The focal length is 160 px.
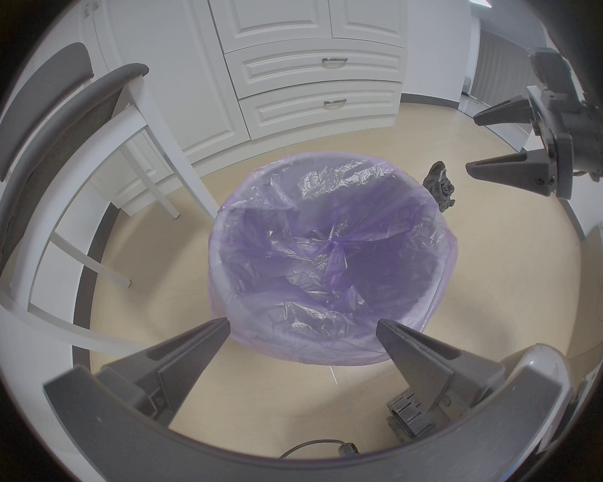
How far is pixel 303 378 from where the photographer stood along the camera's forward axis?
0.833 feet

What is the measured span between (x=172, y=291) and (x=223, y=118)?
638 mm

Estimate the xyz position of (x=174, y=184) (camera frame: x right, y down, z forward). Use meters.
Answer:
(-0.614, -0.277, 0.639)

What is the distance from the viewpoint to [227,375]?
263 mm

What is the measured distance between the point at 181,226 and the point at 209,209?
0.351 meters

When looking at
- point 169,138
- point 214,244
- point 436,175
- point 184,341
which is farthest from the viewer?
point 436,175

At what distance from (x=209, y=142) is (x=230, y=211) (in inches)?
24.65

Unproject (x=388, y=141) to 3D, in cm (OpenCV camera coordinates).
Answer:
(42.3, -48.4, 65.2)

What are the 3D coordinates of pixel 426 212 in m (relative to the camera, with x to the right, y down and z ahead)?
(0.125, -0.029, 0.137)

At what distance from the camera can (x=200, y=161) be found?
0.612 metres

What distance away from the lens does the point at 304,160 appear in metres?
0.201

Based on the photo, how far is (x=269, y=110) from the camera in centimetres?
53.8

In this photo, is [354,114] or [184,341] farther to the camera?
[354,114]

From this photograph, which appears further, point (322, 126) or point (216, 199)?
point (322, 126)

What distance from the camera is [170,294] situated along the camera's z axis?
379mm

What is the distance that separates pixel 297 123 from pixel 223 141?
330 millimetres

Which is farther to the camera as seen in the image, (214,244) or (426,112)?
(426,112)

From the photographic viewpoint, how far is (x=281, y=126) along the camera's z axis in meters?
0.611

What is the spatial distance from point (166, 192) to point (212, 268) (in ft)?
2.737

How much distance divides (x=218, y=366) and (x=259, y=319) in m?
0.313

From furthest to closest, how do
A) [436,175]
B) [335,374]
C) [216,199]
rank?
1. [216,199]
2. [436,175]
3. [335,374]

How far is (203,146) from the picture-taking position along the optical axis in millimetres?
558

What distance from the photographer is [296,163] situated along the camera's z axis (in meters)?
0.201
